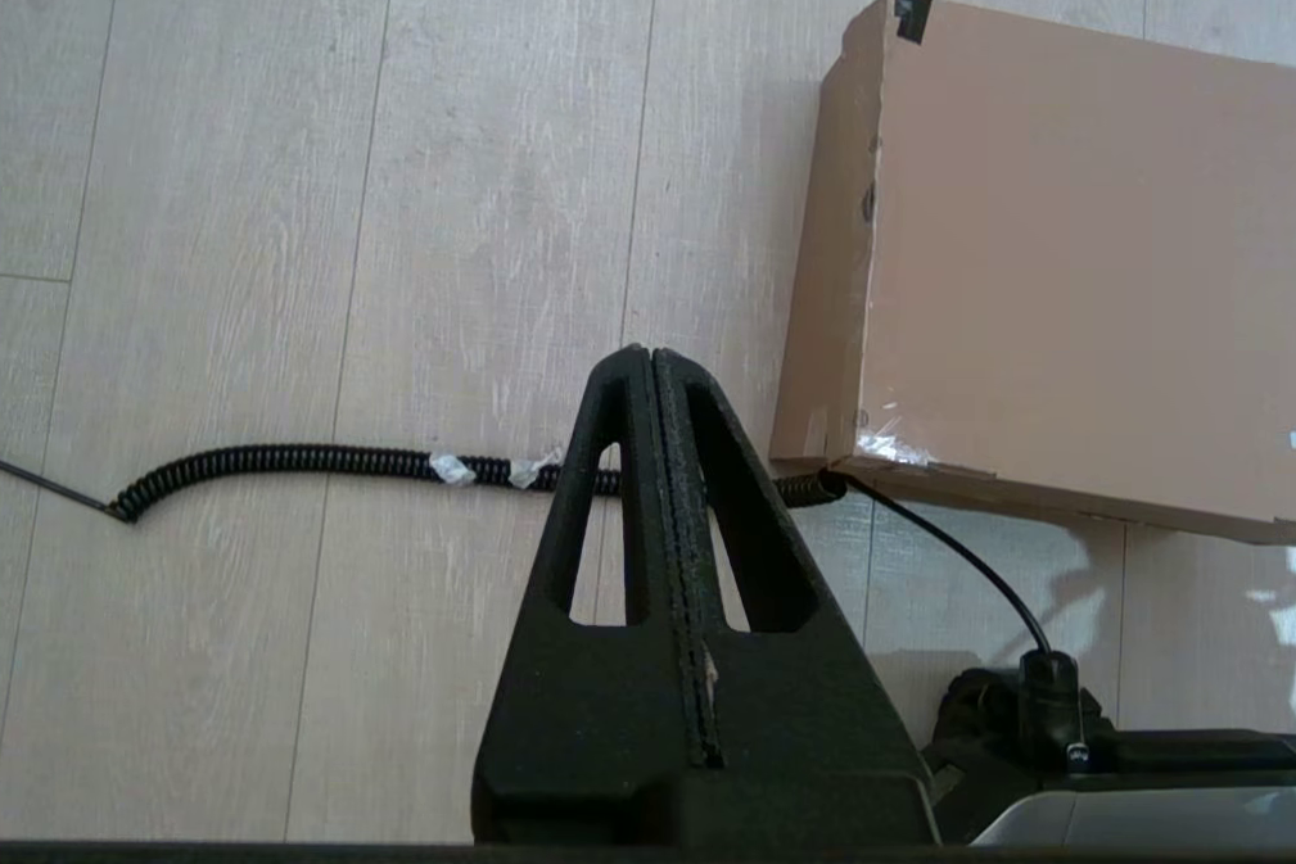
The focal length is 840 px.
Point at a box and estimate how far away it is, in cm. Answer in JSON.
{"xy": [1093, 345], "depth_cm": 49.8}
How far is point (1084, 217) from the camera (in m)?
0.513
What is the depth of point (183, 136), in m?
0.620
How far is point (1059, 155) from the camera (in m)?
0.520
